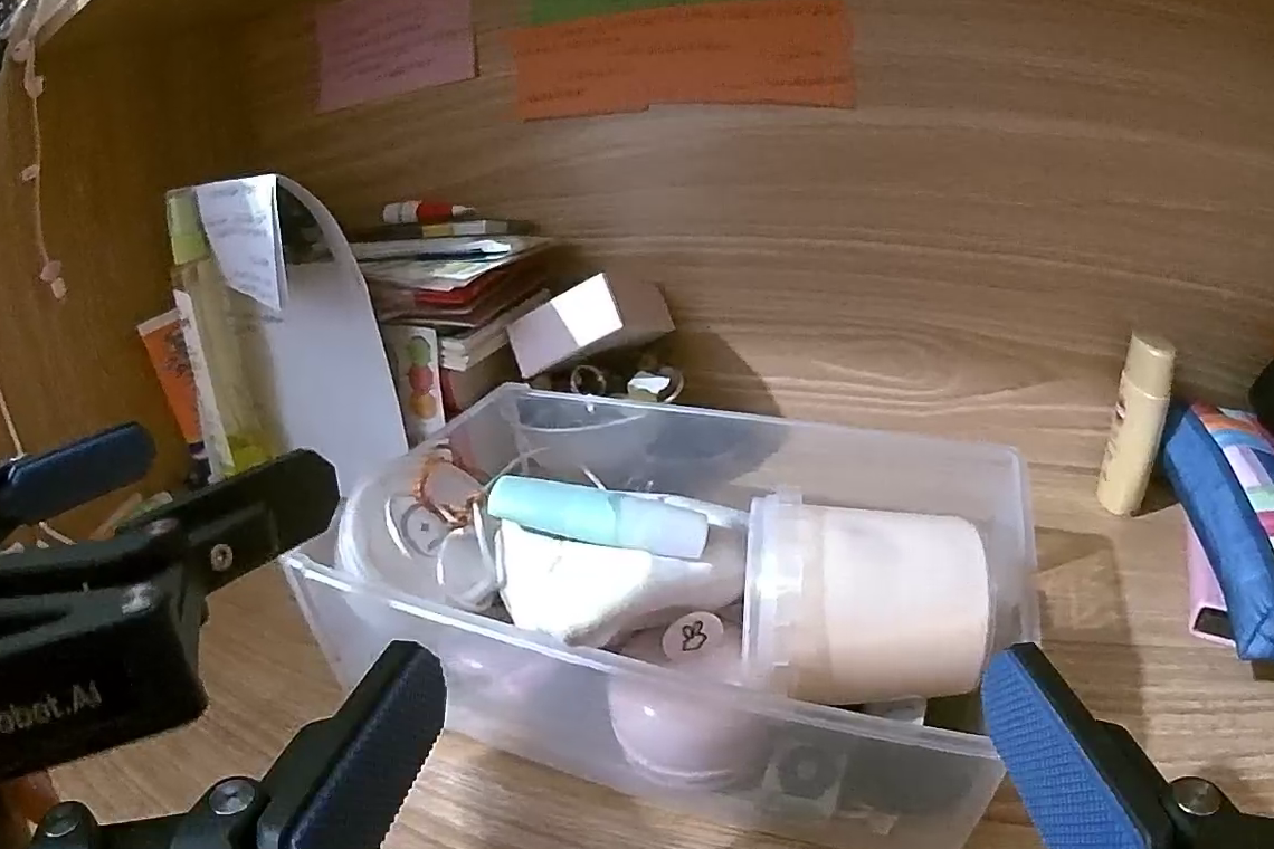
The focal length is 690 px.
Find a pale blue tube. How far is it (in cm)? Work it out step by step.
Pixel: (568, 511)
Edge pixels: (487, 497), (706, 535)
Span in the image = √((706 - 487)² + (535 - 497)²) = 222 px
True span ≈ 7.4 cm
Depth = focal length · true span / span in the image = 690 · 7.4 / 222 = 23.0 cm
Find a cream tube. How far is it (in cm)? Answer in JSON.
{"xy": [1140, 415], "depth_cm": 31.6}
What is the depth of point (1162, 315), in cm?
33.3
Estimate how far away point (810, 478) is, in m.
0.316
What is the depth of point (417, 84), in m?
0.393
